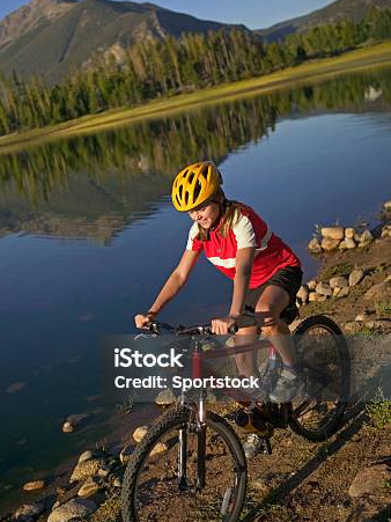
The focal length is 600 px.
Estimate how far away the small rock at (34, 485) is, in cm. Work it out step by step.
Endpoints: (23, 488), (45, 483)
Actual size ≈ 33.1 cm
Size in the image = √((45 − 23)² + (488 − 483)²) = 23 px
Depth = focal length × actual size / size in the image = 600 × 33.1 / 23 = 863.5 cm
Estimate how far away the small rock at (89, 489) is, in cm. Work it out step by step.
Endpoints: (96, 477), (80, 498)
Actual size ≈ 33.1 cm
Size in the image = √((96 − 80)² + (498 − 477)²) = 26 px
Depth = focal length × actual size / size in the image = 600 × 33.1 / 26 = 763.8 cm
